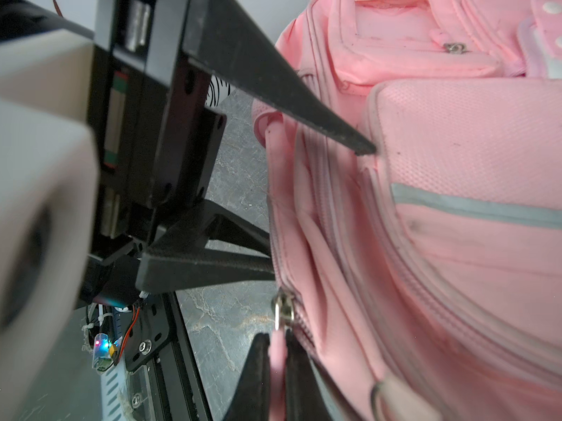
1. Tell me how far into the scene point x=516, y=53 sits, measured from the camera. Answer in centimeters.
13.0 cm
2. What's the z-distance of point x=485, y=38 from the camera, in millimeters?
141 mm
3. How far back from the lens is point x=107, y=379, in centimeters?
29.6 cm
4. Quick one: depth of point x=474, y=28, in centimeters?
14.9 cm
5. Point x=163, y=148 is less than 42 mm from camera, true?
No
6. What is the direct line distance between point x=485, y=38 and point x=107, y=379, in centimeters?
47.9 cm
